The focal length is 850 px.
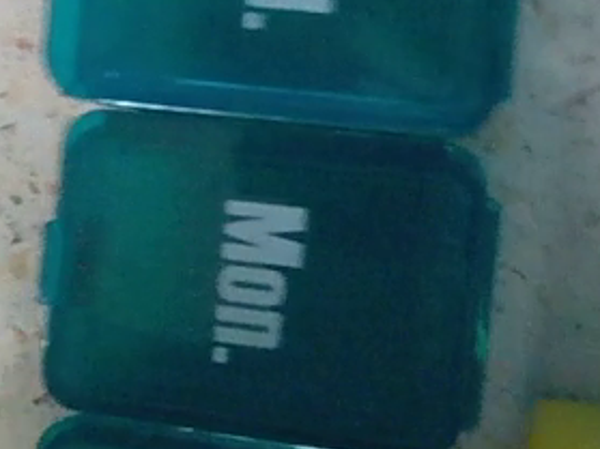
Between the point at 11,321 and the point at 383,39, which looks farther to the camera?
the point at 11,321

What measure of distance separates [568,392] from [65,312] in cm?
5.6

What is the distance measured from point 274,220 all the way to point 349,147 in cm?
1.0

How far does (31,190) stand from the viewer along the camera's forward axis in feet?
0.332

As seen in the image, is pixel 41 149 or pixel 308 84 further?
pixel 41 149

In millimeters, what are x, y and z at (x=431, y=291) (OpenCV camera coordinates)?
(12, 6, 82)

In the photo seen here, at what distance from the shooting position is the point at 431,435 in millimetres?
86

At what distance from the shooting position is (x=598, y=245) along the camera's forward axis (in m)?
0.096

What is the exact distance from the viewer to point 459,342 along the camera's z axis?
0.277 ft

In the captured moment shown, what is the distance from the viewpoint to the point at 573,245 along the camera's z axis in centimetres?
9.6

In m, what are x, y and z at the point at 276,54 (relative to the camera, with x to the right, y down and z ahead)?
(-0.002, -0.016, 0.078)

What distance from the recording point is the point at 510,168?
0.096 metres

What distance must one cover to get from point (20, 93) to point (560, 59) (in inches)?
2.49

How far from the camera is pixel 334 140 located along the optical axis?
8.0cm

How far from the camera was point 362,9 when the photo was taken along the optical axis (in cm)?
7.7

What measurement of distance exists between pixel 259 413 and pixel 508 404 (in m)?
0.030

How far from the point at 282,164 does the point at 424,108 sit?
14 millimetres

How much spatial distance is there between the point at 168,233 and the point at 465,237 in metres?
0.028

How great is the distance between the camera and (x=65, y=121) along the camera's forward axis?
0.327 feet

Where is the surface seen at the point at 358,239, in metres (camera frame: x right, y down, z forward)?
(0.005, 0.001, 0.081)
